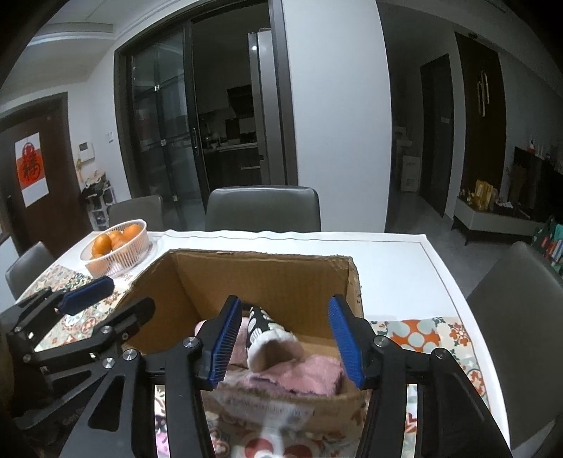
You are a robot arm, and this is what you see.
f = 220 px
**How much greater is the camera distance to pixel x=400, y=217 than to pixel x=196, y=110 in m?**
That's about 1.00 metres.

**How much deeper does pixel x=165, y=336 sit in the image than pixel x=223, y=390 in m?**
The gap is 0.13 metres.

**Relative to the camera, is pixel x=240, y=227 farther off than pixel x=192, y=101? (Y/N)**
N

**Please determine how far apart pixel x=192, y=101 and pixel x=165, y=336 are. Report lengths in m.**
That's roughly 1.59 metres.

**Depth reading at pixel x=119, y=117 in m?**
It's about 1.25 metres away.

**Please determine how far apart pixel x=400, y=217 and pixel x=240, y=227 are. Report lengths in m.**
About 2.22 metres apart.

